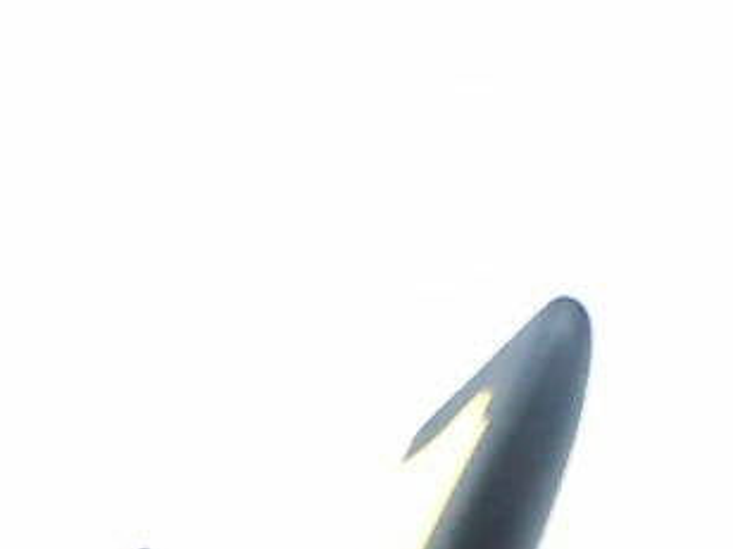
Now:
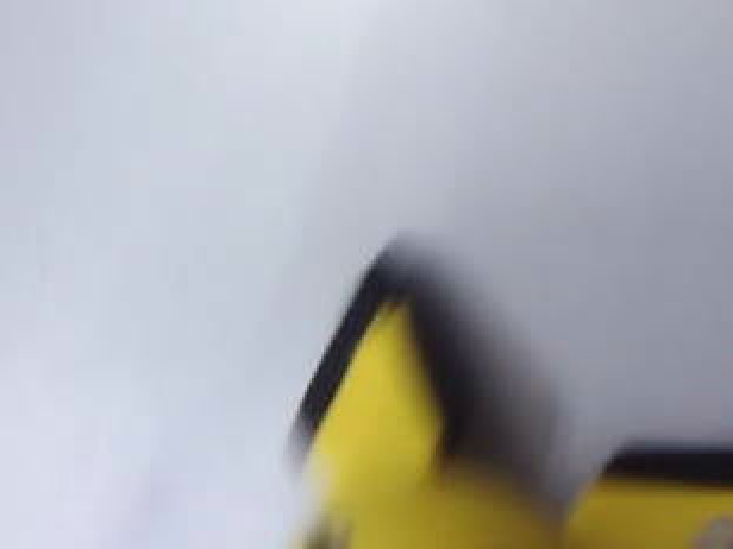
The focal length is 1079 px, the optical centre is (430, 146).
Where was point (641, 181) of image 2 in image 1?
hidden
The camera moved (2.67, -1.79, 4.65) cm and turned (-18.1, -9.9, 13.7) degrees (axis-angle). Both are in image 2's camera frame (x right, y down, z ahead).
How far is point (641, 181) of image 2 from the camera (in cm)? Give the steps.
In image 1: hidden, so can't triangulate
Depth by eye: about 13.4 cm
